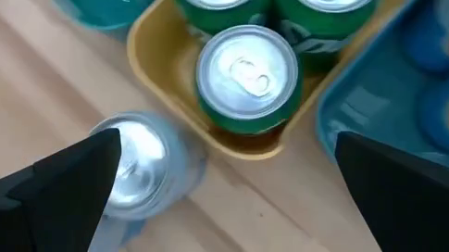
> Which half of the frame is the better place to drop a tool that must not touch the part of the blue tray @ (367, 102), left or right?
Left
> If the blue tray @ (367, 102) were dragged vertically to the bottom of the photo, would the bottom-left quarter contain it?
No
